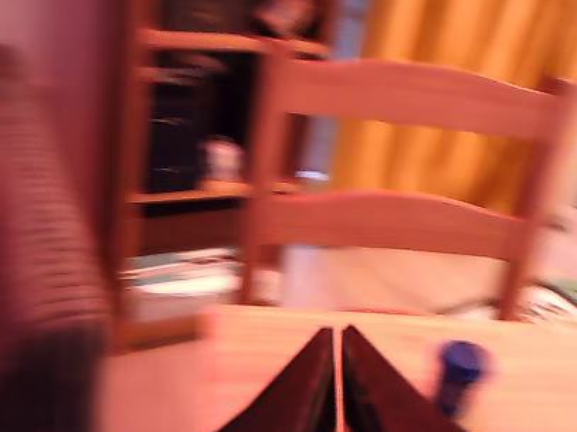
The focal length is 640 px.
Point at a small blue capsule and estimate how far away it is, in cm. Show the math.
Position in the image: (462, 374)
Edge pixels: (458, 415), (465, 341)
Size in pixels = √((465 - 458)² + (415 - 341)²) = 74 px
Real size ≈ 4.9 cm
Distance = focal length · real size / size in pixels = 640 · 4.9 / 74 = 42.4 cm
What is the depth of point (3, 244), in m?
0.681
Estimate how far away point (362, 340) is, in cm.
12.0
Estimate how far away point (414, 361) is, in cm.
44.5
